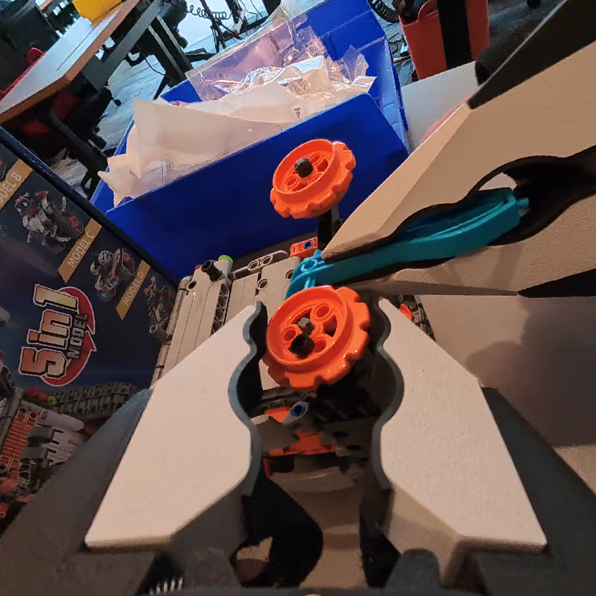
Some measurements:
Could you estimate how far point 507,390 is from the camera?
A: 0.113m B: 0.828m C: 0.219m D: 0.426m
C

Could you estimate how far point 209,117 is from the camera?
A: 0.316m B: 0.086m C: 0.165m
A

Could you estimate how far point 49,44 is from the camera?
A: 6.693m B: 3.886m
B

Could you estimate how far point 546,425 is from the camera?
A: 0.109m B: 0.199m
B

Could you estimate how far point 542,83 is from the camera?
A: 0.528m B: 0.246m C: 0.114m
C

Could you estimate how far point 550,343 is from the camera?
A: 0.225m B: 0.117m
A

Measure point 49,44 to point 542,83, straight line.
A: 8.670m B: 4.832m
B

